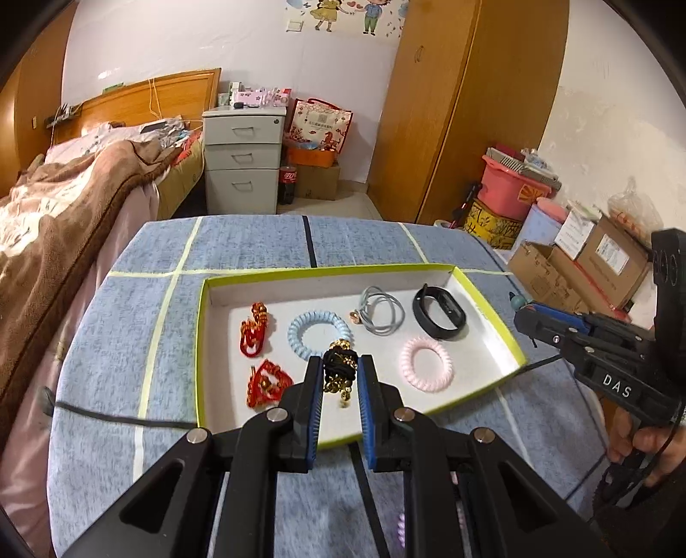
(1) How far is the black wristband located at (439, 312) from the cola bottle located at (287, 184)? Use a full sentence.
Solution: The black wristband located at (439, 312) and the cola bottle located at (287, 184) sit about 1.347 m from each other.
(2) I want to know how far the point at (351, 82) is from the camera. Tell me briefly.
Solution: The camera depth at the point at (351, 82) is 1.243 m.
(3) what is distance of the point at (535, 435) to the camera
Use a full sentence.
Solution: The photo places the point at (535, 435) at a depth of 0.177 m.
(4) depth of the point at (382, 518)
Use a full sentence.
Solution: In this image, the depth of the point at (382, 518) is roughly 0.126 m.
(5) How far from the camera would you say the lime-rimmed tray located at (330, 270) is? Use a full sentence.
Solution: The estimated depth of the lime-rimmed tray located at (330, 270) from the camera is 0.251 m.
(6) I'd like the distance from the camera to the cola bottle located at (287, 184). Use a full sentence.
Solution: From where the picture was taken, the cola bottle located at (287, 184) is about 1.388 m away.
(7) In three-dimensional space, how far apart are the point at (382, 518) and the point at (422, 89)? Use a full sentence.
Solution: In the real scene, the point at (382, 518) and the point at (422, 89) are separated by 1.396 m, point to point.
